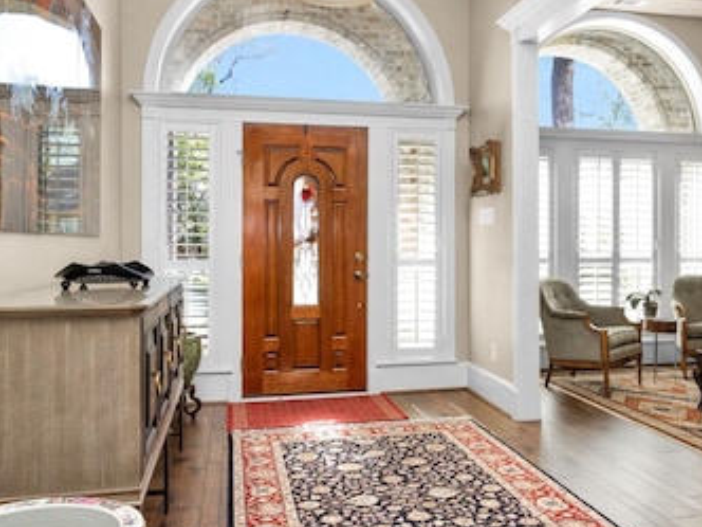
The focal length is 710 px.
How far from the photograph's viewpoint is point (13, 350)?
215 centimetres

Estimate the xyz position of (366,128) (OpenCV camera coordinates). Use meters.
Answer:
(0.14, -1.07, 5.61)

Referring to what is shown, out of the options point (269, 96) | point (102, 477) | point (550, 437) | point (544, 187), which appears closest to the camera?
point (102, 477)

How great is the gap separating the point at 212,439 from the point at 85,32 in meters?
2.41

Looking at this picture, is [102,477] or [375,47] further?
[375,47]

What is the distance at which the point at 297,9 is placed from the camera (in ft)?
19.2

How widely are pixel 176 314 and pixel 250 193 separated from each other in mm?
2003

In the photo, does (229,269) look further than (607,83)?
No

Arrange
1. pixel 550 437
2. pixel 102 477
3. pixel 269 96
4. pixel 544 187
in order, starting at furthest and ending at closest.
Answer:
pixel 544 187, pixel 269 96, pixel 550 437, pixel 102 477

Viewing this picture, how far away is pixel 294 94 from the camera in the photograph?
20.0 feet

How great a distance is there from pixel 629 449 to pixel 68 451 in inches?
120

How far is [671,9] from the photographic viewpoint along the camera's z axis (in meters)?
6.75

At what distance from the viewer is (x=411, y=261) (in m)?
5.69

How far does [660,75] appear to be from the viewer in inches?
289

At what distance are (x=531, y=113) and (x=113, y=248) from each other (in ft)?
9.83

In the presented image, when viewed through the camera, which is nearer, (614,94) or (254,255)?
(254,255)

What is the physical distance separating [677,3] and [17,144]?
614 cm

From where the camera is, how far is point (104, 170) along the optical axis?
4.59m

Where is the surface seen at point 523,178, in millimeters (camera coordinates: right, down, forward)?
(1186, -579, 4727)

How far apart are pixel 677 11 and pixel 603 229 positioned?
2307 millimetres

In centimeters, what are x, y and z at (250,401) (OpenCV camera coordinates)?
(-75, 105, 549)

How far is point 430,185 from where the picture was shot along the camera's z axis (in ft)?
18.7

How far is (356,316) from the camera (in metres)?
5.68
